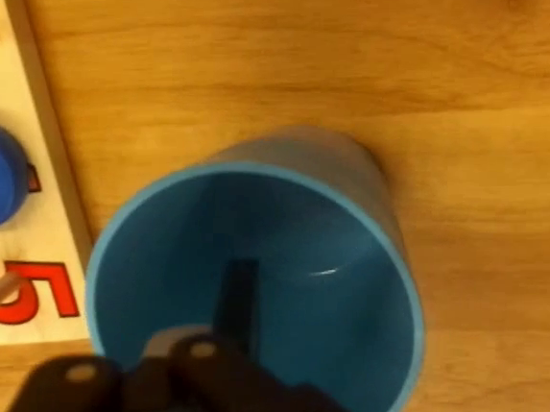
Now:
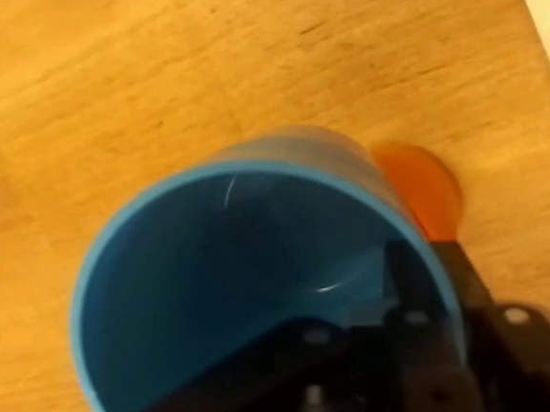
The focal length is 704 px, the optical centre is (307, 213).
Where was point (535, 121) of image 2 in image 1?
out of view
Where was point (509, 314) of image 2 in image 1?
on the gripper
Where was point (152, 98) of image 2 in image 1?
out of view
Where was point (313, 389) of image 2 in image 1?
on the gripper
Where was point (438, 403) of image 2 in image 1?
on the gripper
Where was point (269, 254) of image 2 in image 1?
out of view
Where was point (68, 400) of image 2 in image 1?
out of view
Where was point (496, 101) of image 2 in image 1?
out of view
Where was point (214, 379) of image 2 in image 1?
on the gripper
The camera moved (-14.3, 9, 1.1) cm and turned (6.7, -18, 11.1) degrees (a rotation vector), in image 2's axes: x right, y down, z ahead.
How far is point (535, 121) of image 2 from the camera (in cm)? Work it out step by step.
Match in image 1: out of view, so can't triangulate
Depth ≈ 27.8 cm
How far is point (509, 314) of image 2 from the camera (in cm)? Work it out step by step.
Match in image 1: it moves with the camera, so can't triangulate
Depth ≈ 13.1 cm
